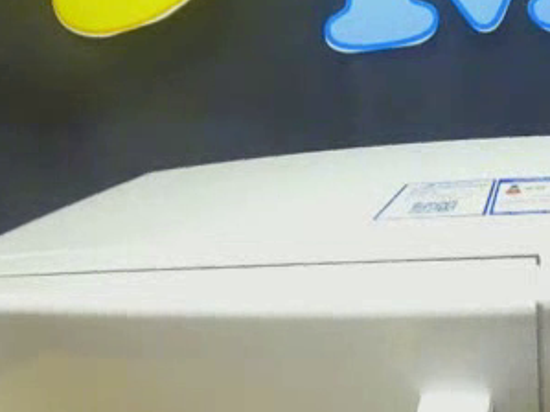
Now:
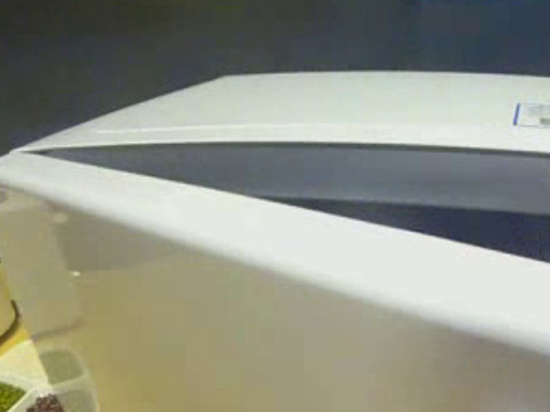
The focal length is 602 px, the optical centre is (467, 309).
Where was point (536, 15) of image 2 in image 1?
[477, 67]
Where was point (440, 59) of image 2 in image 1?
[383, 126]
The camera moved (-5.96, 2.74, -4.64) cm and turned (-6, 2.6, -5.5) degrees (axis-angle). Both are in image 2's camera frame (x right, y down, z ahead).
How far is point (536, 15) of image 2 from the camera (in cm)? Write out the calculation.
Match in image 1: (477, 67)
Lens distortion: too large to triangulate
Depth by eye ≈ 57.6 cm
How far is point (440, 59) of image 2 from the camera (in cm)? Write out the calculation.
Match in image 1: (383, 126)
Lens distortion: too large to triangulate
Depth by eye ≈ 61.2 cm
